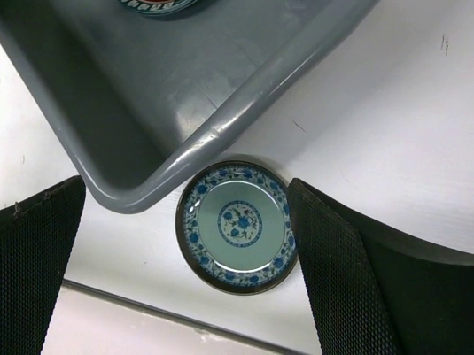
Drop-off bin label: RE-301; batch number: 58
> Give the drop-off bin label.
RE-301
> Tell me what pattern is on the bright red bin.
The bin is grey rather than bright red, and it looks plain.
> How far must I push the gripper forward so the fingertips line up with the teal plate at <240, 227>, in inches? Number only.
4.0
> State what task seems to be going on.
The gripper seems to be moving patterned dishes into or out of a grey bin.
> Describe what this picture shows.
A plate with a blue floral border and a dark rim sits on a white surface between two dark gripper fingers, next to a grey plastic bin with another patterned dish partly visible inside it.
